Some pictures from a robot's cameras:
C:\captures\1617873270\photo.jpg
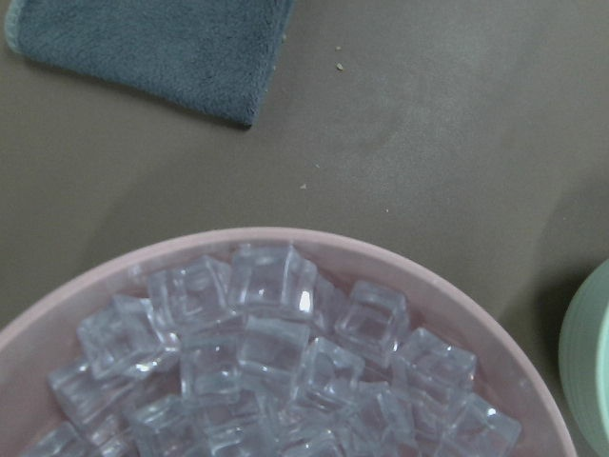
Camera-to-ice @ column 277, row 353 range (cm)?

The depth at the ice @ column 277, row 353 is 15.2 centimetres.

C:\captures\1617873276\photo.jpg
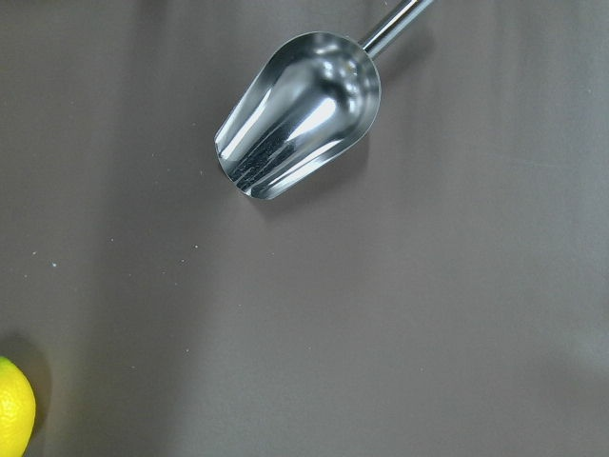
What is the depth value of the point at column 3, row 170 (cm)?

The depth at the point at column 3, row 170 is 36.8 centimetres.

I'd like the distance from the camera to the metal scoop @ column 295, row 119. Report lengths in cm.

The depth of the metal scoop @ column 295, row 119 is 35.8 centimetres.

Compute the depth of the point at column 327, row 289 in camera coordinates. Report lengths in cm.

The photo places the point at column 327, row 289 at a depth of 37.5 centimetres.

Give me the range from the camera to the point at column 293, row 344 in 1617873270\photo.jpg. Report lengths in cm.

Looking through the camera, the point at column 293, row 344 in 1617873270\photo.jpg is about 15.4 centimetres away.

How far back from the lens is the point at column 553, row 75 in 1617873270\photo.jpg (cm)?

The distance between the lens and the point at column 553, row 75 in 1617873270\photo.jpg is 25.7 centimetres.

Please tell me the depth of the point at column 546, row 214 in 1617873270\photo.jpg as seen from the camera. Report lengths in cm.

The camera is separated from the point at column 546, row 214 in 1617873270\photo.jpg by 25.0 centimetres.

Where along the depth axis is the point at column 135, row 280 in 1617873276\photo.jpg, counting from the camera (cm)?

The z-distance from the camera to the point at column 135, row 280 in 1617873276\photo.jpg is 36.8 centimetres.

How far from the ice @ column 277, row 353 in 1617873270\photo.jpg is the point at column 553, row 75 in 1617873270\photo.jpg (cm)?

The straight-line distance between the point at column 553, row 75 in 1617873270\photo.jpg and the ice @ column 277, row 353 in 1617873270\photo.jpg is 22.9 centimetres.

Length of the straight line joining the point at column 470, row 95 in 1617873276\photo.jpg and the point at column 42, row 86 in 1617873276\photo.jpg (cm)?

As the crow flies, the point at column 470, row 95 in 1617873276\photo.jpg to the point at column 42, row 86 in 1617873276\photo.jpg is 37.2 centimetres.

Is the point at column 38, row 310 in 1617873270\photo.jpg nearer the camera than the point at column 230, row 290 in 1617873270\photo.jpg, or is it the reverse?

Of the point at column 38, row 310 in 1617873270\photo.jpg and the point at column 230, row 290 in 1617873270\photo.jpg, the camera is closer to the point at column 38, row 310 in 1617873270\photo.jpg.

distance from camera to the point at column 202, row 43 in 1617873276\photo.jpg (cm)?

The camera is separated from the point at column 202, row 43 in 1617873276\photo.jpg by 38.3 centimetres.

